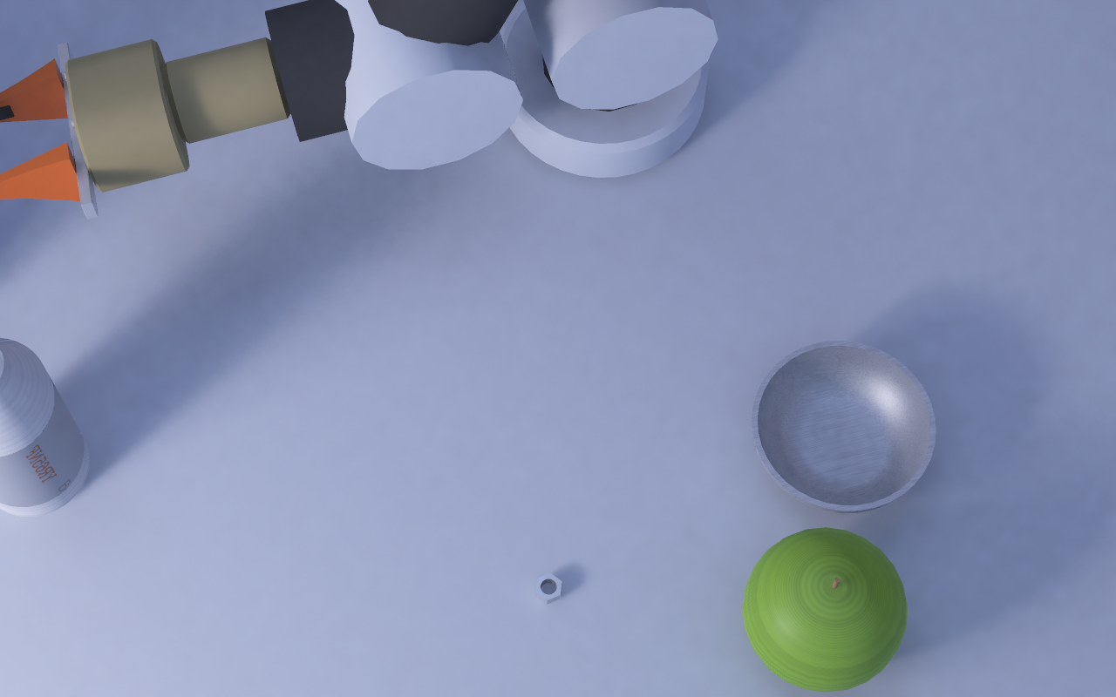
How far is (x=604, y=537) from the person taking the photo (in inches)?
41.51

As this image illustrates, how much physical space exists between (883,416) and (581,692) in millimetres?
219

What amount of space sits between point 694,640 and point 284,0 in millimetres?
452

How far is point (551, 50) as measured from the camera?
103.8 cm

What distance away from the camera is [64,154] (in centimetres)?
100.9

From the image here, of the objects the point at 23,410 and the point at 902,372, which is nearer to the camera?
the point at 23,410

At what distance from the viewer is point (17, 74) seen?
3.835 feet

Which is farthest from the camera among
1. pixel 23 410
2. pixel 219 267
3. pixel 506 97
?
pixel 219 267

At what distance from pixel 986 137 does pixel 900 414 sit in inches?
7.41

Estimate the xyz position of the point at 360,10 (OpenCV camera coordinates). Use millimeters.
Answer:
(-99, -170, 1018)

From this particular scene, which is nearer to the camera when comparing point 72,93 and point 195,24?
point 72,93

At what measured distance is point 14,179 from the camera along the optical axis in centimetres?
101.5

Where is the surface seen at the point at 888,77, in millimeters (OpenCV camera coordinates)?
(192, -157, 1172)

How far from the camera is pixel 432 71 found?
1.00 metres

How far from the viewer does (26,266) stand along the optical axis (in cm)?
111.8

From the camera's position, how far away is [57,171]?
101.4 centimetres

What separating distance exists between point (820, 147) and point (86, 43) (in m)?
0.43
